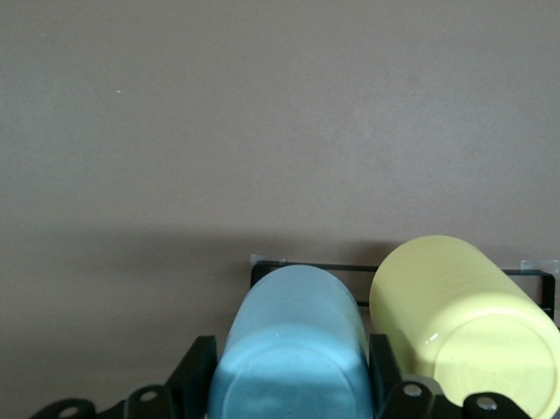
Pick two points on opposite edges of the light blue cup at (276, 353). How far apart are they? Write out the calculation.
True size ≈ 5.1 cm
Endpoints: (222, 353), (364, 353)
Size in the image = 364 - 222 = 142 px
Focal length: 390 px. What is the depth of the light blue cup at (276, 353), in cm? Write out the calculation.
Depth = focal length * true size / size in the image = 390 * 5.1 / 142 = 14.0 cm
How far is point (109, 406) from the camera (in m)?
0.299
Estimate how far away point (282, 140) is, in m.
0.295
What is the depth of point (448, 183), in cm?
30.1
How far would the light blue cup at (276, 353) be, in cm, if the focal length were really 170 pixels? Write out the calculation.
Depth = focal length * true size / size in the image = 170 * 5.1 / 142 = 6.1 cm
